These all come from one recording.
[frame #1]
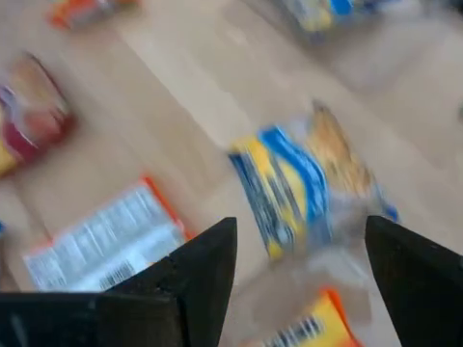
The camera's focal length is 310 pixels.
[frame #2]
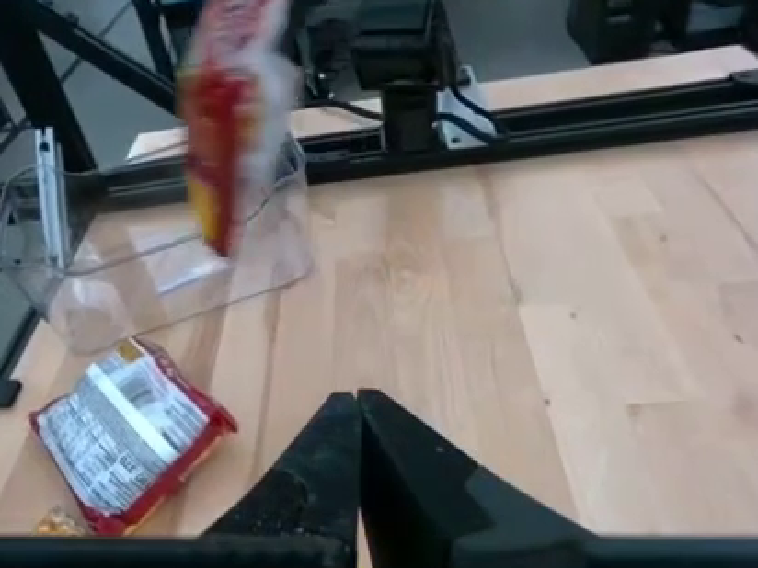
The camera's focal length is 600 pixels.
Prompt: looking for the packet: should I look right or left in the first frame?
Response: Right.

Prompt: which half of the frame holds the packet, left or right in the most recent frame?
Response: Left.

